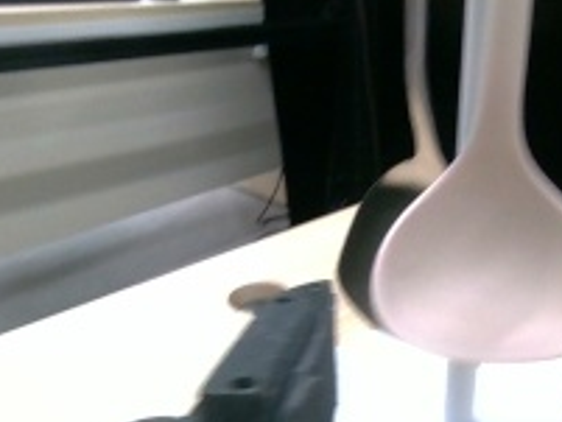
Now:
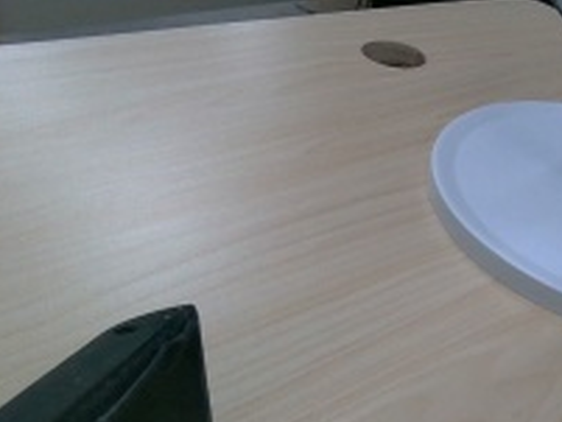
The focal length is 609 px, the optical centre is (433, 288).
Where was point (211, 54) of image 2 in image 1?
[77, 343]
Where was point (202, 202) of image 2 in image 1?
out of view
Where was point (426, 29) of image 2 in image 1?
[295, 258]
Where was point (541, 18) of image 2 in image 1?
hidden
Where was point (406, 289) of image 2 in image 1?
out of view
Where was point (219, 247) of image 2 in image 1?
out of view
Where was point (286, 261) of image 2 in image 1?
out of view
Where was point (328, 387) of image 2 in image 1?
out of view
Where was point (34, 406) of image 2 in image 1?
on the gripper
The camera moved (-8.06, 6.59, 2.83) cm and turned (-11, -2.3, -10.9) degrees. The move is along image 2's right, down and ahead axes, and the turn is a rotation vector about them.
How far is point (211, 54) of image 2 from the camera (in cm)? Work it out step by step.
In image 1: (77, 343)
Lens distortion: small
Corrected for the turn = (77, 343) rotated by (11, 2.3, 10.9) degrees = (112, 161)
Parallax in y = 161 - 54 = 107 px
Pixels from centre = 161 - 288 = -127 px
Depth = (focal length * move down - pixels from centre * move ahead) / parallax = (609 * 6.59 - (-127) * 2.83) / 107 = (4013.31 - (-359.41)) / 107 = 4372.72 / 107 = 40.9 cm
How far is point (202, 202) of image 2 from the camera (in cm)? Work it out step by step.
In image 1: out of view, so can't triangulate
Estimated depth ~ 28.6 cm
